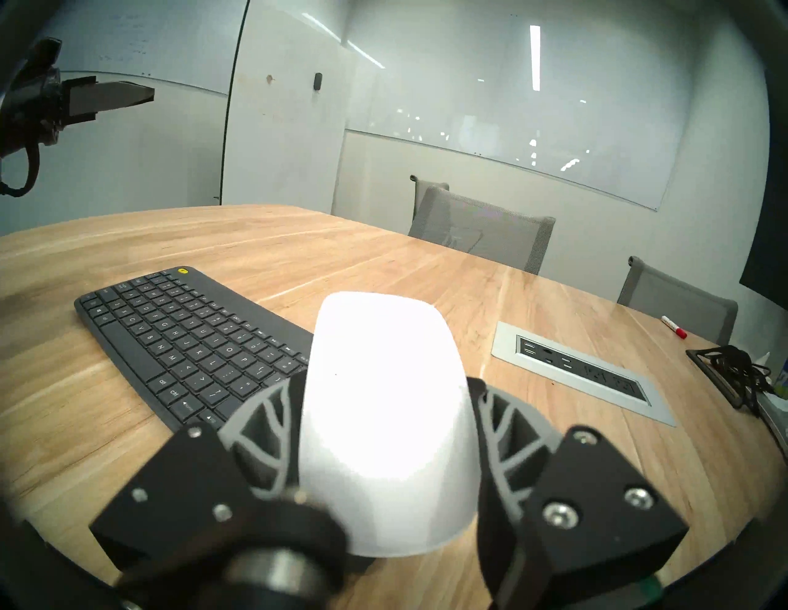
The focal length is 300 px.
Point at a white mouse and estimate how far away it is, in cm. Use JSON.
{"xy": [389, 441], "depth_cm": 8.6}
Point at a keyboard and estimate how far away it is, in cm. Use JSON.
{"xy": [195, 348], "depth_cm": 22.2}
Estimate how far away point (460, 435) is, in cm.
9.2
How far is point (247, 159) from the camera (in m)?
1.875
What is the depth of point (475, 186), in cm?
249.4
